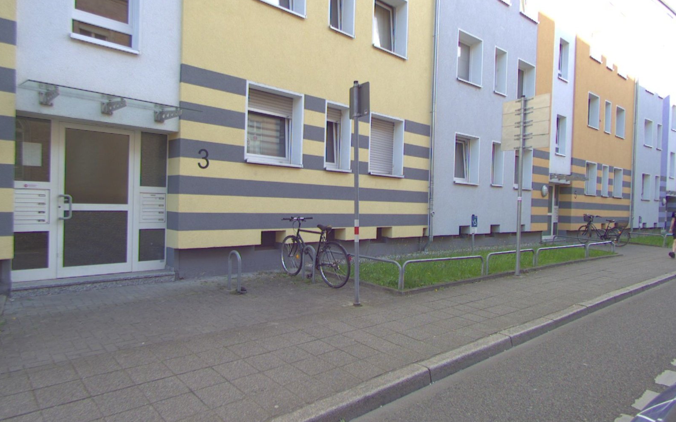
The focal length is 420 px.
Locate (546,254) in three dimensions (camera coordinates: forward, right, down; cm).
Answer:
(1078, 511, 104)

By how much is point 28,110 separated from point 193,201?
243cm

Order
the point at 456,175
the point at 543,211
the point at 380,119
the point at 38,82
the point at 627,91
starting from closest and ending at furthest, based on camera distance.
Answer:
1. the point at 38,82
2. the point at 380,119
3. the point at 456,175
4. the point at 543,211
5. the point at 627,91

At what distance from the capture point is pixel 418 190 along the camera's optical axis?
1076cm

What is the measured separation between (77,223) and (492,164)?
1121cm

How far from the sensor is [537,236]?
15.6m

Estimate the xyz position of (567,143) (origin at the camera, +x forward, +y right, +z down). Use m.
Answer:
(16.81, 8.78, -2.52)

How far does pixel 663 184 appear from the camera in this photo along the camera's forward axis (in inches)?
965

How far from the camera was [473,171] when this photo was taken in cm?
1287

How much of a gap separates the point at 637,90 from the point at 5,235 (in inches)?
1022

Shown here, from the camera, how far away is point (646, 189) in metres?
23.4

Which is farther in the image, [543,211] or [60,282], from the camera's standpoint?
[543,211]

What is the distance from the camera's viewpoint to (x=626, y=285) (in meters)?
8.31

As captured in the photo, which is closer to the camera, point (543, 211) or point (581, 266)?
point (581, 266)

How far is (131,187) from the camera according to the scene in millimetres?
6268

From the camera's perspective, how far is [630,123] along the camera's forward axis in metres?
21.3

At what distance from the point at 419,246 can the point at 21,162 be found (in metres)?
8.69

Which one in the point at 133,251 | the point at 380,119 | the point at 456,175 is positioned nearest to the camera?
the point at 133,251

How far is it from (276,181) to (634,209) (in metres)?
21.4

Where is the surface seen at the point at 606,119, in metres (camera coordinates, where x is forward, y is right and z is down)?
(19.15, 11.67, -3.84)

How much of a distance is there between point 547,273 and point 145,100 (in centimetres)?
825

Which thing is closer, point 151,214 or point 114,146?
point 151,214

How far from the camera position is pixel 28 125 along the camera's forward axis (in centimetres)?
532
